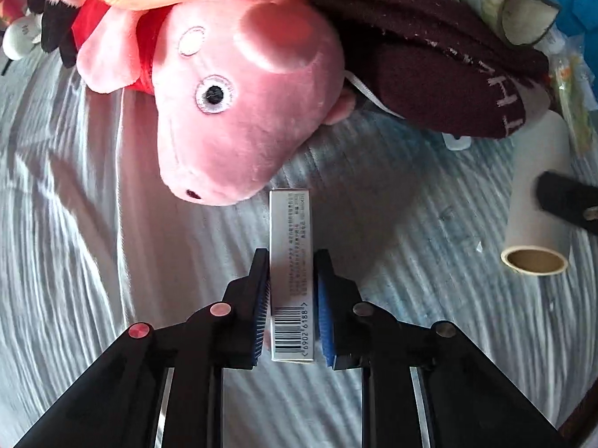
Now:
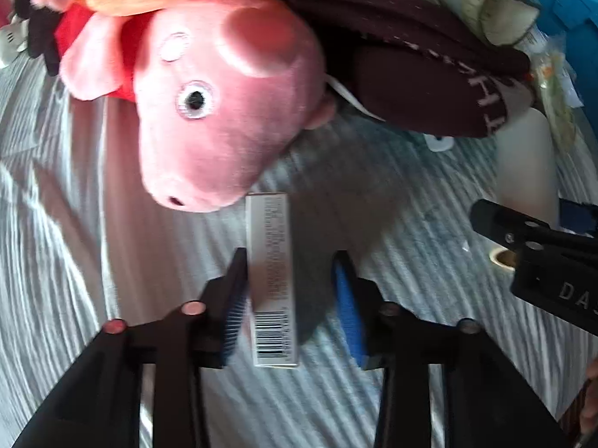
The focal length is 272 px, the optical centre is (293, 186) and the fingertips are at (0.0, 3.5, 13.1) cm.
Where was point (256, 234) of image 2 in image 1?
[277, 230]
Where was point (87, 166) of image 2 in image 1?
[103, 158]
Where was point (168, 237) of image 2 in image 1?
[184, 229]
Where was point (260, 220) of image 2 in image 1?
[282, 217]
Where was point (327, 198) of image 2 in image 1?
[344, 195]
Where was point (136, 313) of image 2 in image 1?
[150, 304]
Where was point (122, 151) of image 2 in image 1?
[139, 143]
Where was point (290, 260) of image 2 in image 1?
[310, 256]
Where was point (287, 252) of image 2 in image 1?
[307, 248]
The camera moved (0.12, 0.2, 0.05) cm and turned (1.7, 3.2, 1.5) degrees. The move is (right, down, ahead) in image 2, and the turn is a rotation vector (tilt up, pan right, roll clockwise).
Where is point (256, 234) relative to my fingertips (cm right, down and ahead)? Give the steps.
In image 1: (277, 230)
Lens distortion: small
Without the rotation = (277, 230) rotated by (-1.7, -3.2, -1.5) degrees = (263, 239)
Shift in x = 263 − 256 = 7 px, too small to triangulate
Estimated depth ≈ 11.4 cm
Right of the camera = (x − centre x) × depth ÷ focal length = (256 − 293) × 11.4 ÷ 272 = -1.6 cm
Down from the camera = (y − centre y) × depth ÷ focal length = (234 − 186) × 11.4 ÷ 272 = 2.0 cm
Offset = (right, down, depth) − fingertips = (-1.6, 2.0, 11.4) − (0.0, 3.5, 13.1) = (-1.6, -1.5, -1.7) cm
Between the fingers? maybe
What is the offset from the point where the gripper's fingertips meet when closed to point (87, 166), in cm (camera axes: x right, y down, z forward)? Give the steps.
In image 1: (103, 158)
Lens distortion: too large to triangulate
Estimated depth ≈ 14.9 cm
Right of the camera ≈ -14.3 cm
Down from the camera ≈ -1.4 cm
Offset = (right, down, depth) − fingertips = (-14.3, -1.4, 14.9) − (0.0, 3.5, 13.1) = (-14.3, -4.9, 1.8) cm
Between the fingers? no
